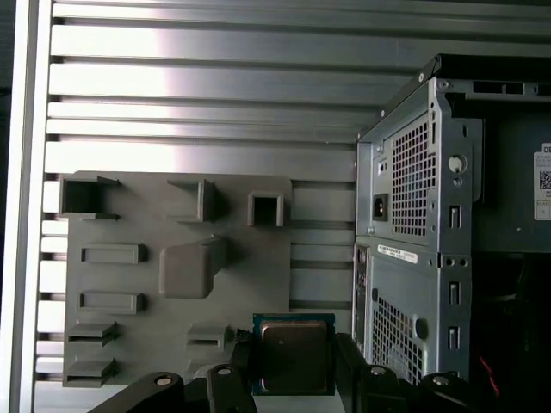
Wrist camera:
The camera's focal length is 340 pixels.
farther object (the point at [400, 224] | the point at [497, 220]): the point at [400, 224]
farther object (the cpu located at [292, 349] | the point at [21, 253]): the point at [21, 253]
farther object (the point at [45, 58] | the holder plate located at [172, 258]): the point at [45, 58]
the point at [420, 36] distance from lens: 0.347 m
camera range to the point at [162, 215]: 0.333 m
